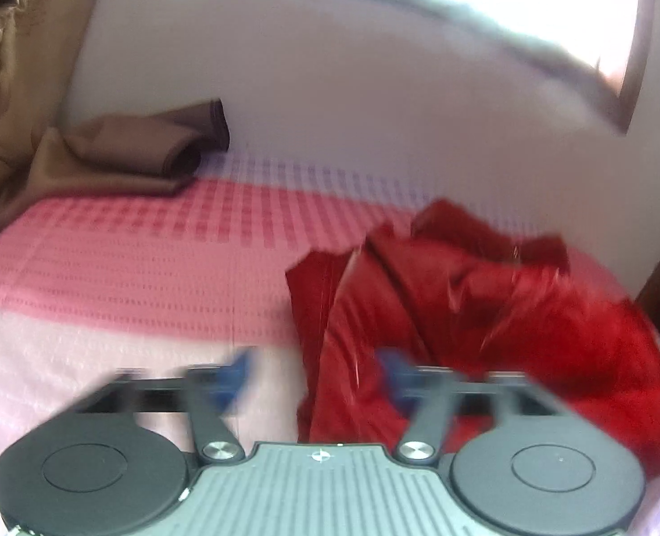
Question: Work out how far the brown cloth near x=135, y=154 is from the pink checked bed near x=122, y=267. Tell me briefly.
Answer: Looks like 0.189 m.

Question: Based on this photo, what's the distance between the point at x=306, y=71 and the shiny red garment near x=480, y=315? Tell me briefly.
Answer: Just about 0.496 m.

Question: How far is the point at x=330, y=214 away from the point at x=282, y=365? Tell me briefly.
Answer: Looks like 0.256 m.

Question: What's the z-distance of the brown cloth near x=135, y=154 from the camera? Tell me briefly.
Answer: Its depth is about 0.362 m.

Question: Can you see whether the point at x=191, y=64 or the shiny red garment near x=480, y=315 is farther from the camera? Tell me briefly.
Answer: Probably the point at x=191, y=64.

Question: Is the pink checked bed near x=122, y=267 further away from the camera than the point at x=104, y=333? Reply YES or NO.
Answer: YES

